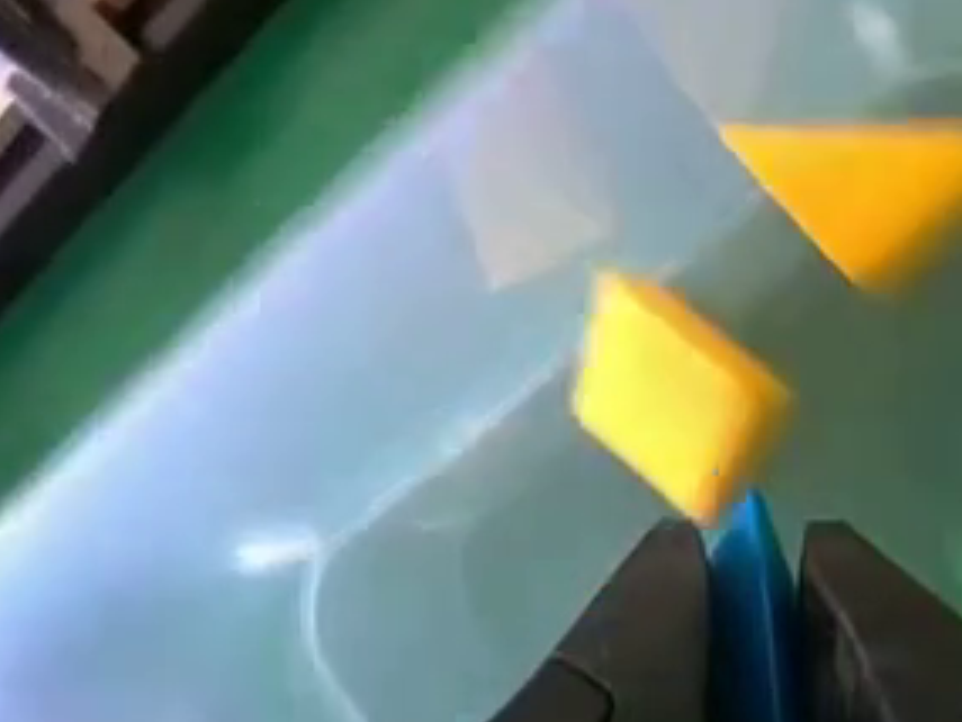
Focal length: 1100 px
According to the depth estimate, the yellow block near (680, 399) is 161 mm from the camera.
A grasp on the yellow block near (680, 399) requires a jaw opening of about 32 mm.
